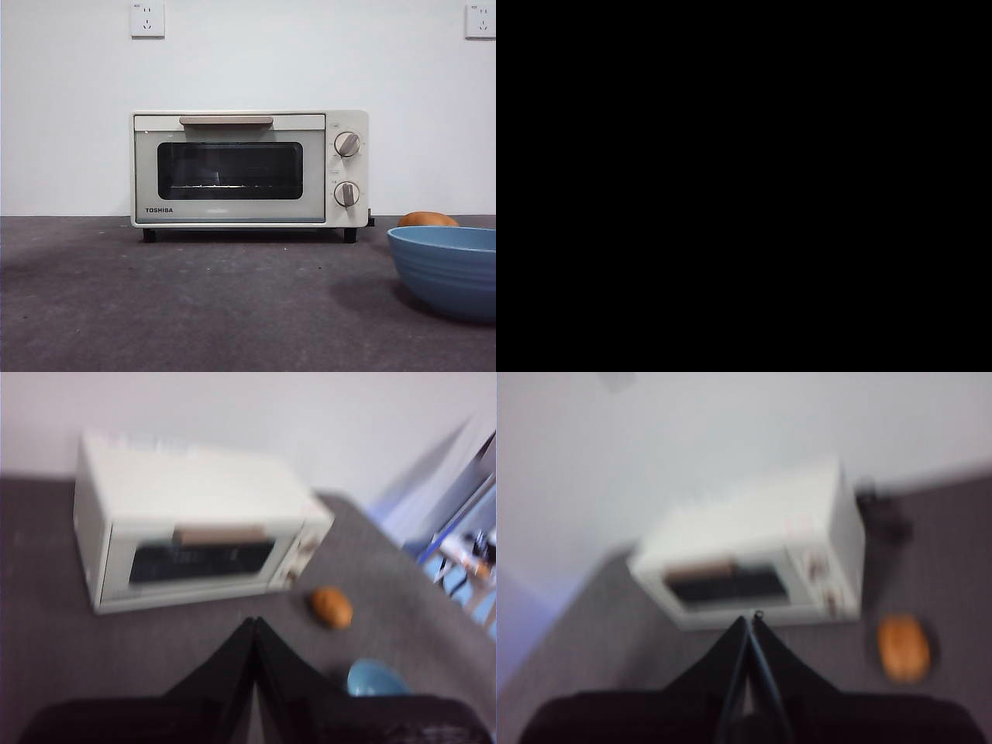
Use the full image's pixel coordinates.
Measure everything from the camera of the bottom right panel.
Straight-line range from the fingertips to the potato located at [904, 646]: forty-one centimetres.
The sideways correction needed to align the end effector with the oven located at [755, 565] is one centimetre right.
